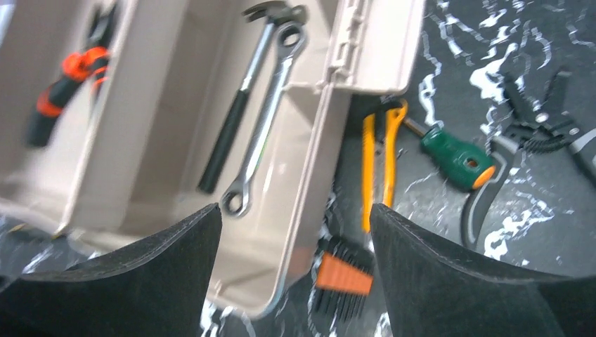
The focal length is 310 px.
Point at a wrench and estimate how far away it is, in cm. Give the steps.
Location: (290, 47)
Edges: (231, 216), (296, 23)
Size in pixels = √((296 - 231)² + (216 - 23)²) = 204 px
True size ≈ 23.3 cm
Depth = focal length × true size / size in pixels = 310 × 23.3 / 204 = 35.4 cm
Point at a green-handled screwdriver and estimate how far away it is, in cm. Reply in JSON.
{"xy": [462, 161], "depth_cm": 24.2}
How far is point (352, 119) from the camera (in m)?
0.319
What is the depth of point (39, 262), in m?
0.445
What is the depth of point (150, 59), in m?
0.238
